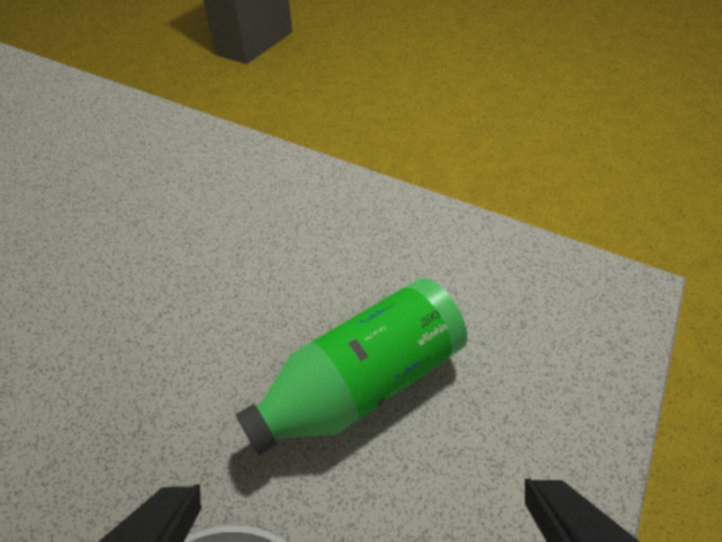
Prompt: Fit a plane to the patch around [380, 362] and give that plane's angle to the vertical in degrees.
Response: 53 deg.

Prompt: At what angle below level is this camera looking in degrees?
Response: 50 deg.

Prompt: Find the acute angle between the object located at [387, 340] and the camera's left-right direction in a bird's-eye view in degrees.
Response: 35 deg.

